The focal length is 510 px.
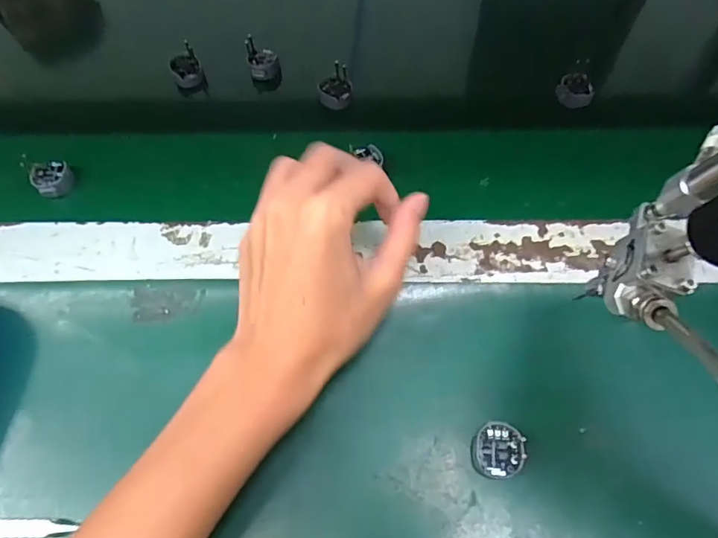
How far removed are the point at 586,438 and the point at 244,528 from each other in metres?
0.191

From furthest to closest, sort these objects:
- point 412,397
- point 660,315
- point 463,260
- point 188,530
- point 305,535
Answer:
1. point 463,260
2. point 412,397
3. point 305,535
4. point 188,530
5. point 660,315

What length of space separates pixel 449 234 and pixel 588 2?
1.740ft

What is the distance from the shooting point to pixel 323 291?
0.812ft

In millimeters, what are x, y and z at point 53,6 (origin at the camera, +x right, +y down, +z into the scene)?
(-628, -541, 1051)

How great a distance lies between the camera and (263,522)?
0.269m

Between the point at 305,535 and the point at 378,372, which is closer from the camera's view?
the point at 305,535

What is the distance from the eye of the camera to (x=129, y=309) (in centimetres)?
31.8

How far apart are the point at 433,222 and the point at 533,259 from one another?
7.1cm

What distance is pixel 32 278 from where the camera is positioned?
33.7 cm

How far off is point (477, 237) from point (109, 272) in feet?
0.811

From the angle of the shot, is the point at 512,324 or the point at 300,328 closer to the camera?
the point at 300,328

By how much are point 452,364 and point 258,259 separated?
136mm

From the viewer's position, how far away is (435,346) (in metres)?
0.314

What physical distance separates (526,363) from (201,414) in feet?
0.611

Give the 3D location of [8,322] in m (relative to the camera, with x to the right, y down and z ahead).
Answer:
(-0.222, 0.034, 0.324)

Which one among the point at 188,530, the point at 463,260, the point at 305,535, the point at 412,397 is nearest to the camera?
the point at 188,530

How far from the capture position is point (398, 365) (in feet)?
1.016

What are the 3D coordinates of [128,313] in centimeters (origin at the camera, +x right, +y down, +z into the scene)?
(-14.3, 2.8, 31.7)

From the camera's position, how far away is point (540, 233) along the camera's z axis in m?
0.344

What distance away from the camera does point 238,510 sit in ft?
0.884

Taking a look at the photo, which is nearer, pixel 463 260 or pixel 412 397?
pixel 412 397

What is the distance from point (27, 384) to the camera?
1.022 ft
